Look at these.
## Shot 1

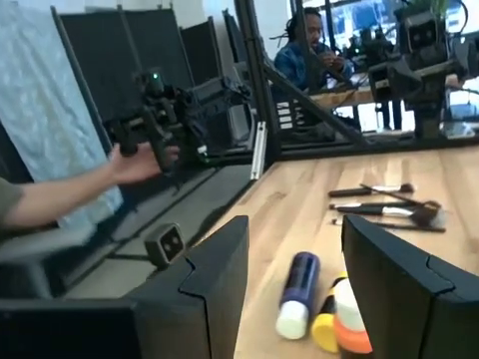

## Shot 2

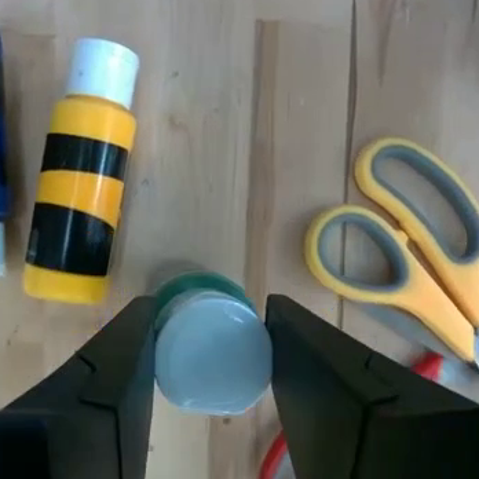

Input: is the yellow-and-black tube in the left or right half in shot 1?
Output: right
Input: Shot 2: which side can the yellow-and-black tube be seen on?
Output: left
